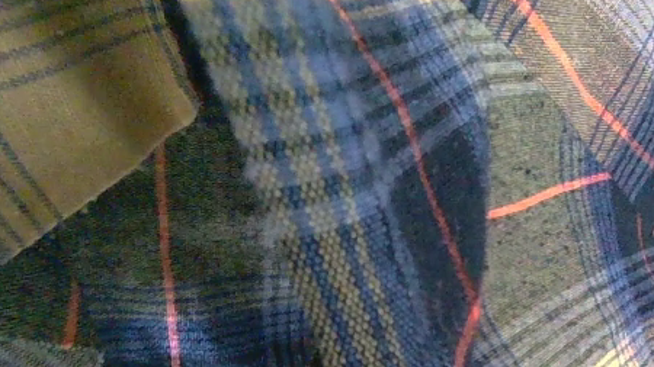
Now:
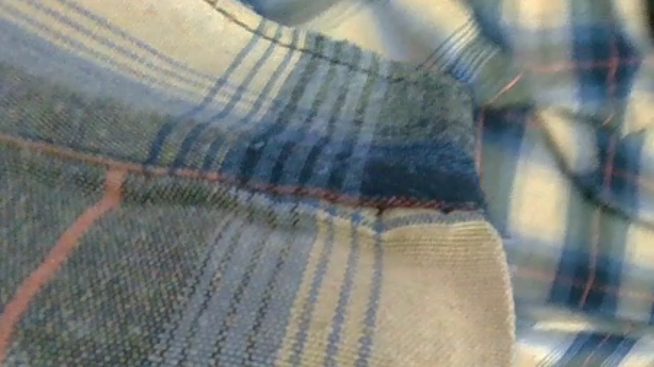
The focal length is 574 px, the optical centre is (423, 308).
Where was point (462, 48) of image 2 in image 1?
out of view
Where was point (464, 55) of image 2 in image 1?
out of view
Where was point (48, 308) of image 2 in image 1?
out of view
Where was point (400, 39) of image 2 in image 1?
out of view
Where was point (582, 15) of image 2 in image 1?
out of view
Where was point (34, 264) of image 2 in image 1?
out of view
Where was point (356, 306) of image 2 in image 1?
out of view
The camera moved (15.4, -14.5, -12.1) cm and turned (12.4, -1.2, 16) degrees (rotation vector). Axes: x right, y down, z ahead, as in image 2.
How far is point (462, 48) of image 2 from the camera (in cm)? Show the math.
In image 1: out of view, so can't triangulate
Estimated depth: about 32.3 cm
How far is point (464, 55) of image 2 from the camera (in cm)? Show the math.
In image 1: out of view, so can't triangulate
Estimated depth: about 32.2 cm
